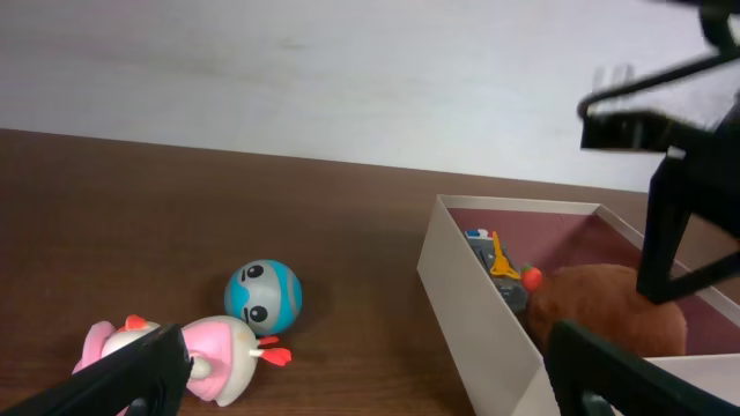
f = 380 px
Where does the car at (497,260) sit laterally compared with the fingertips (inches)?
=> 4.6 in to the right
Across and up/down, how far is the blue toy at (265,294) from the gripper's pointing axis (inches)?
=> 3.0 in to the left and 4.0 in down
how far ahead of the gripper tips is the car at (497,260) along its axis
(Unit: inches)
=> 8.6 in
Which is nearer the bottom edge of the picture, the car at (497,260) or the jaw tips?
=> the jaw tips
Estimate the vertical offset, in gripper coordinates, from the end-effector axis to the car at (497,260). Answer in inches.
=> 4.8 in down
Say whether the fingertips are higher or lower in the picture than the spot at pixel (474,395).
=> higher
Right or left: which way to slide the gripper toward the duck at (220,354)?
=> left
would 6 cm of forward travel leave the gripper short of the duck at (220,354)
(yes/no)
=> yes
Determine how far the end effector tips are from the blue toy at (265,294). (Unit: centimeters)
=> 19.3 cm
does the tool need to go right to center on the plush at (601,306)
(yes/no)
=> yes
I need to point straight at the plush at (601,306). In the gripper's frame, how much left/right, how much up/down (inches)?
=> 7.2 in to the right and 5.0 in down
